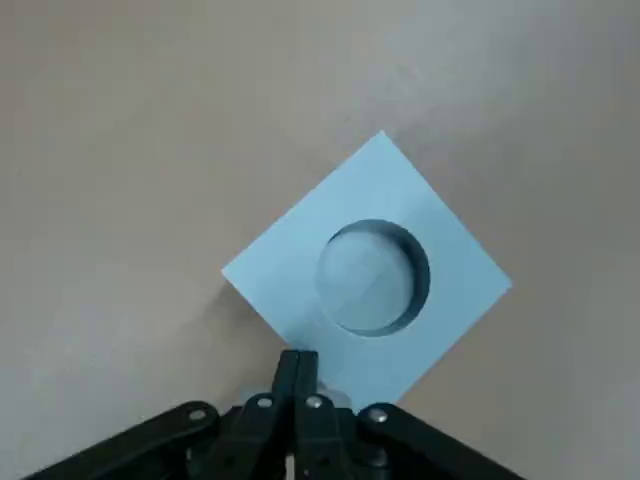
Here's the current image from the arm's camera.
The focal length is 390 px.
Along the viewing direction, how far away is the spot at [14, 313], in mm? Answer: 223 millimeters
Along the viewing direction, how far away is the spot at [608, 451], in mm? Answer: 266 millimeters
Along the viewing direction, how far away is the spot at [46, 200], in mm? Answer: 225 millimeters
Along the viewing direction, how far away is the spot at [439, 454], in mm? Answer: 86 millimeters
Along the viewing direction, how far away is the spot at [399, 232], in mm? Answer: 171 millimeters
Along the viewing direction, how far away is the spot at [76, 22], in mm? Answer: 228 millimeters
